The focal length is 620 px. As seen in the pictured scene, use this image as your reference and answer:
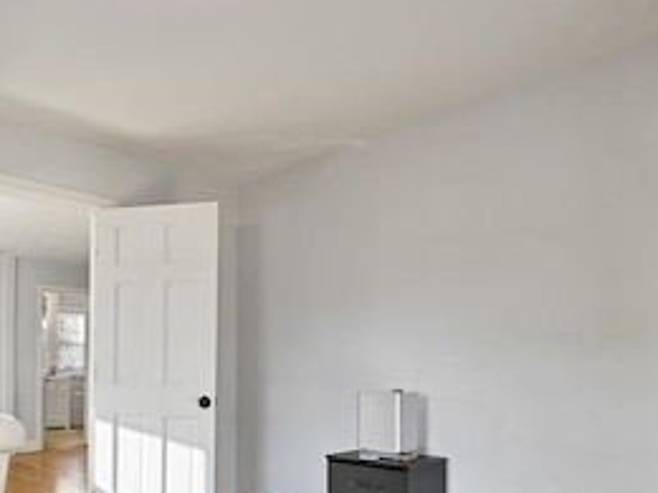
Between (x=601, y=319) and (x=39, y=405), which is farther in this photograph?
(x=39, y=405)

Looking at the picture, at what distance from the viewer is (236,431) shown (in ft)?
14.1

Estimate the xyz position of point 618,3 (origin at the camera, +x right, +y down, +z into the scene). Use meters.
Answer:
(0.97, -0.84, 2.88)

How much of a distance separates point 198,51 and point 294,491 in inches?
107

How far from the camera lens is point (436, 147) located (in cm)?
378

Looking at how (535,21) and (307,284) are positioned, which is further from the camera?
(307,284)

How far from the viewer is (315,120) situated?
3.64m

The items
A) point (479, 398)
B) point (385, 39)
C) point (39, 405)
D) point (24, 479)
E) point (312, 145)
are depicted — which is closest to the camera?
point (385, 39)

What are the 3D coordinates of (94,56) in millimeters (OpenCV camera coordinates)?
(-1019, -810, 2693)

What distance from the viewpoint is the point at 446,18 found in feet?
9.15

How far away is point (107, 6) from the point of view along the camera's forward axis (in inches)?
92.8

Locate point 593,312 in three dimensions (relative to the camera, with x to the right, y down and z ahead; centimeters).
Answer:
(110, 33, 319)

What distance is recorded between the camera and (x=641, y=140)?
321 centimetres

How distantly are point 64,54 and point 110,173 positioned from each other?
1.20 m

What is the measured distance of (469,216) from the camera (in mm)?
3618

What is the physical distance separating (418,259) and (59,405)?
20.3ft

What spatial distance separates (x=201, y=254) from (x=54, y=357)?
5.30m

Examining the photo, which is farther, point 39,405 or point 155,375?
point 39,405

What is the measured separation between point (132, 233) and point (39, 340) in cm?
415

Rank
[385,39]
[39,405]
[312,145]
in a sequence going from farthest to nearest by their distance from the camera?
[39,405] > [312,145] > [385,39]

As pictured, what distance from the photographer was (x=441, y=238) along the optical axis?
12.1ft

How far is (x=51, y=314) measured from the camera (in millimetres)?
7688

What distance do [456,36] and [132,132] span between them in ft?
5.58
